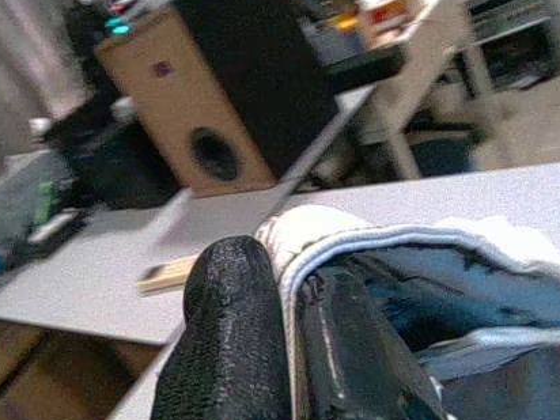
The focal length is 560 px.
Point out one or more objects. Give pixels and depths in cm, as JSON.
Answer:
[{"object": "wooden speaker", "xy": [210, 86], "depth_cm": 83.3}]

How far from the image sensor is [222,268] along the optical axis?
0.079m

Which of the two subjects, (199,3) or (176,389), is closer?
(176,389)

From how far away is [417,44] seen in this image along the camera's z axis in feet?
3.966

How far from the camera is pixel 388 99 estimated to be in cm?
112.4

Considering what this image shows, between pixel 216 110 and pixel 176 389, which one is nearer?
pixel 176 389

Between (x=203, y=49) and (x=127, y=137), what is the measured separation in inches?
11.09

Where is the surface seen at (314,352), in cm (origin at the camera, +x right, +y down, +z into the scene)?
(0.4, 1.7, 6.7)

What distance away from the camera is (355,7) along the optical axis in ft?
3.744

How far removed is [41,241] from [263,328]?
119.2 centimetres

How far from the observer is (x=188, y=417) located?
0.059 metres

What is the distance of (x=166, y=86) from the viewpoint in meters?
0.870

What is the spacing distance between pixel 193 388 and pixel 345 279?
0.091 ft

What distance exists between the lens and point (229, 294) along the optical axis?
73 millimetres

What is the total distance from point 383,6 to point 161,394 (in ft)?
4.298

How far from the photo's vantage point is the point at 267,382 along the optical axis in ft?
0.204

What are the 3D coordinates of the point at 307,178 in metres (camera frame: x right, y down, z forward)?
(0.043, -0.049, 0.900)

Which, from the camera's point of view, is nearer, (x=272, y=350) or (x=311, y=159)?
(x=272, y=350)
